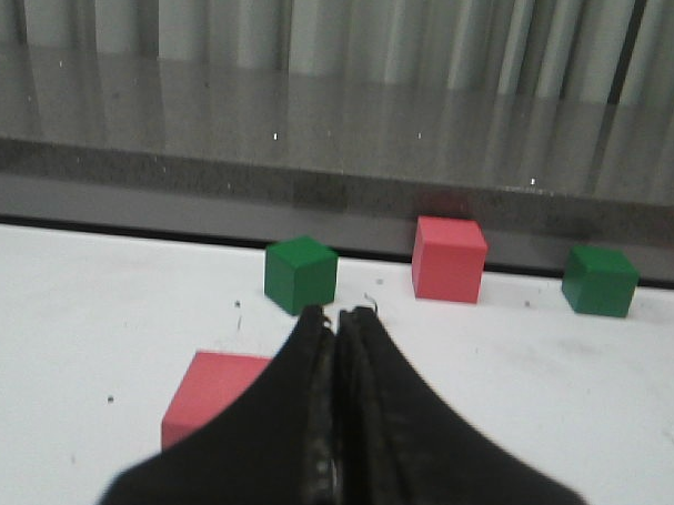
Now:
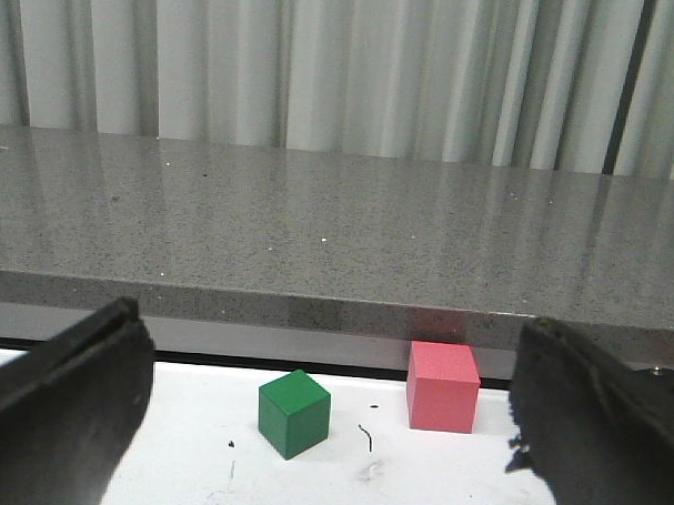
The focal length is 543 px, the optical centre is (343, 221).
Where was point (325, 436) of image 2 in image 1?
[331, 300]
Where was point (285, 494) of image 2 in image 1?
hidden
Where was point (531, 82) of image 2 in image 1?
[540, 6]
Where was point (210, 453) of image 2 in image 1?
[216, 310]
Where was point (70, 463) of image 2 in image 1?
on the gripper
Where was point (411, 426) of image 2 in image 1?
[417, 296]
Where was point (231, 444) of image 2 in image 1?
[238, 304]
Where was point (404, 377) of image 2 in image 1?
[409, 258]
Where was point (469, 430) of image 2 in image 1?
[474, 300]
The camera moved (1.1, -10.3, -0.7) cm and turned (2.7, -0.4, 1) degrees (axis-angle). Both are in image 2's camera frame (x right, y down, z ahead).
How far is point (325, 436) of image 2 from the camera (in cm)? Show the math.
In image 1: (331, 300)
Lens distortion: small
Without the rotation = (331, 300) rotated by (-2.7, 0.4, -1) degrees = (336, 326)
Parallax in y = 326 - 436 = -110 px
Pixels from centre = 326 - 221 = 105 px
Depth = (focal length * move down - pixels from centre * move ahead) / parallax = (543 * (-10.3) - 105 * (-0.7)) / (-110) = (-5592.9 - (-73.5)) / (-110) = -5519.4 / (-110) = 50.2 cm
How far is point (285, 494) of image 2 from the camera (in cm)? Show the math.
In image 1: hidden, so can't triangulate
Depth by eye: about 44.8 cm
